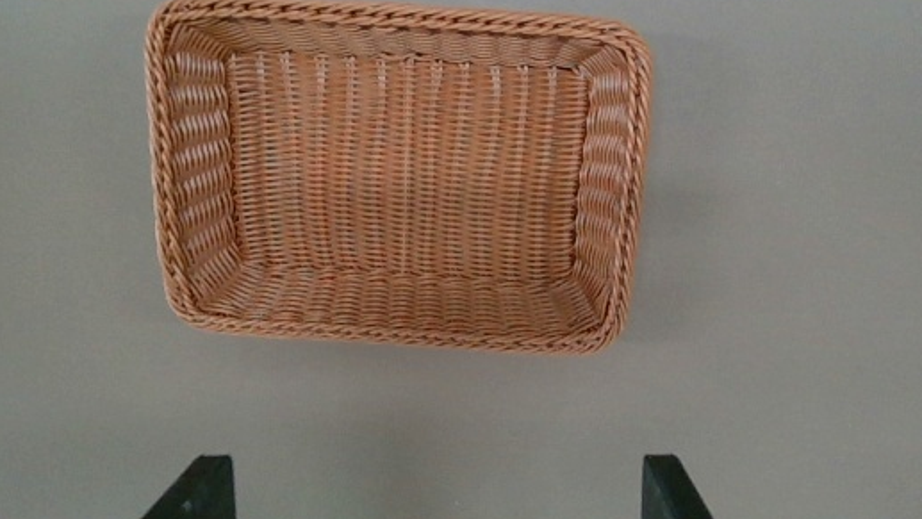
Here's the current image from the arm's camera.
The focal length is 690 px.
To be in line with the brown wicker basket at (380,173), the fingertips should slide 7.2 centimetres left.
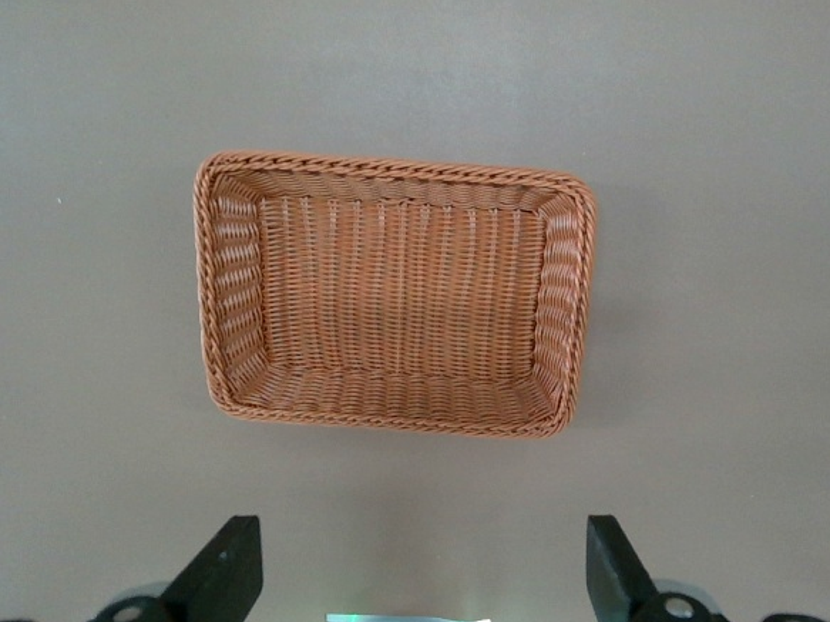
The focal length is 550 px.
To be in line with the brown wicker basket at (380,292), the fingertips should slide 6.9 centimetres left.
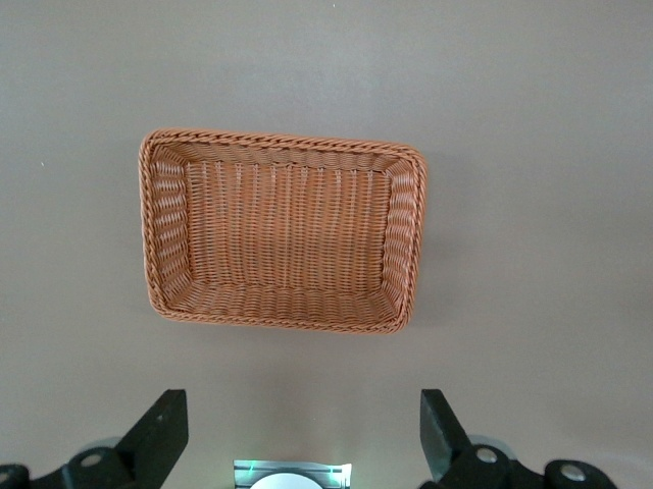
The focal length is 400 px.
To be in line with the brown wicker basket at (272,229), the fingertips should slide 6.9 centimetres left.
